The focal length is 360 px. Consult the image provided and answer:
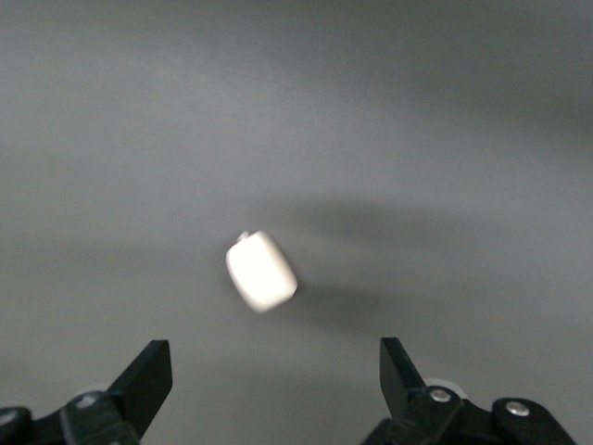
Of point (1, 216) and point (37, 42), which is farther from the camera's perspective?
point (1, 216)

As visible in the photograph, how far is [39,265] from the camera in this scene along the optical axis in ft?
1.068

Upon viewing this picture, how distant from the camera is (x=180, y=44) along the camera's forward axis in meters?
0.285

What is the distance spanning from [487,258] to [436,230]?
5.4 cm

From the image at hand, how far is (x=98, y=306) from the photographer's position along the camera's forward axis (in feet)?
1.094

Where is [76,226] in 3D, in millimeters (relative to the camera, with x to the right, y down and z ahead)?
(-199, 0, 317)

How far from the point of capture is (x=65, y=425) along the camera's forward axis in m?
0.097

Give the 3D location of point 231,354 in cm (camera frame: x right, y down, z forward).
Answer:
(-6.5, 12.3, 34.3)

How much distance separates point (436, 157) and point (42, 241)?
14.00 inches

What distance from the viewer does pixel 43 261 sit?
32.5 cm

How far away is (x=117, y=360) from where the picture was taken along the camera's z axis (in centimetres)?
34.5

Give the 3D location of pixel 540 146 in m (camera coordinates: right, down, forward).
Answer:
(0.203, -0.067, 0.299)

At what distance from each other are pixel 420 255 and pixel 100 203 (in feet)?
0.938

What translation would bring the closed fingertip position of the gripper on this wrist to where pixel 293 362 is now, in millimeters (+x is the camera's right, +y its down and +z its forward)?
(4, 68, 180)

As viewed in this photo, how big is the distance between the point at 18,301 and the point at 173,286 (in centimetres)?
14.9

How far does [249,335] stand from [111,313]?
13.1 cm

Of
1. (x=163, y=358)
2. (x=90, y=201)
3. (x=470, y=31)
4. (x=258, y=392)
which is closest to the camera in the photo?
(x=163, y=358)

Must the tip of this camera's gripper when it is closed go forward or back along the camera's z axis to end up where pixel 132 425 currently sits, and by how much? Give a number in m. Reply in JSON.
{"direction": "back", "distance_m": 0.047}

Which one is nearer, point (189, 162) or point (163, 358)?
point (163, 358)

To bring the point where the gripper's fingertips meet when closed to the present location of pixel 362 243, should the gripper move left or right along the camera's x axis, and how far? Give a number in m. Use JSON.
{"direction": "right", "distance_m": 0.066}

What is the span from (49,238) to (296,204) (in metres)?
0.225

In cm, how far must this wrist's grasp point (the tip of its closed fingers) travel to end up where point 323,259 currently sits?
16.4

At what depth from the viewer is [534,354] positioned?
34.0 centimetres

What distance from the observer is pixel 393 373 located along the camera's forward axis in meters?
0.128

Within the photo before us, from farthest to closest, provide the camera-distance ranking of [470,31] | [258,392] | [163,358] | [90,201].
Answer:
[258,392], [90,201], [470,31], [163,358]

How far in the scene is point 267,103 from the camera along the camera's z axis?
0.294 metres
